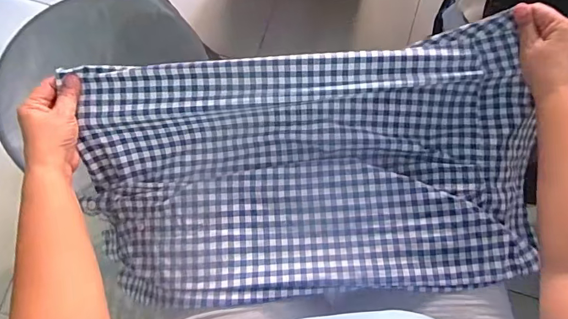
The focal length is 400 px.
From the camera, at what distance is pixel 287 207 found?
51.7 cm

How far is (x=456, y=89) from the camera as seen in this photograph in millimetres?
517

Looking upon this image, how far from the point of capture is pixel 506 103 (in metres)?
0.503

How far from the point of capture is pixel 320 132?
0.529m

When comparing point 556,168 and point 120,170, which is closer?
point 556,168

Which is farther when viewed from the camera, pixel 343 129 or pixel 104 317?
pixel 343 129

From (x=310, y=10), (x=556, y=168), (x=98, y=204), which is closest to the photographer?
(x=556, y=168)

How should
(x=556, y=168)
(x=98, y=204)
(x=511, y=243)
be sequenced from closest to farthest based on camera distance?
(x=556, y=168), (x=511, y=243), (x=98, y=204)

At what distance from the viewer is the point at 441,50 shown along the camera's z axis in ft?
1.652

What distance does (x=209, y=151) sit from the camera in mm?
558

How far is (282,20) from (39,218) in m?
0.861

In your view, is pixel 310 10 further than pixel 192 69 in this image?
Yes

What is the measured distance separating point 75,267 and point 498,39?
22.00 inches

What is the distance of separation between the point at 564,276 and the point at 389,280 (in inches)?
7.27

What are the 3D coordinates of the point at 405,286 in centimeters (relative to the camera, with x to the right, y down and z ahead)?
(15.0, 15.7, 47.4)

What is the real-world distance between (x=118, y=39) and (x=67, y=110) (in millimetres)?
278

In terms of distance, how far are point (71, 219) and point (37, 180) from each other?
57mm

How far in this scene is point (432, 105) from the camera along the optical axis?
0.523 meters

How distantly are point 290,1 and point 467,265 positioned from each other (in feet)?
2.869

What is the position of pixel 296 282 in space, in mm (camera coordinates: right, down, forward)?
(17, 151, 483)

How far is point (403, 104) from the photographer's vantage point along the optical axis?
0.525m

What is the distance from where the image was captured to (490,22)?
0.497 m

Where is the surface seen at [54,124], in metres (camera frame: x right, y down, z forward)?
(-0.268, -0.041, 0.492)
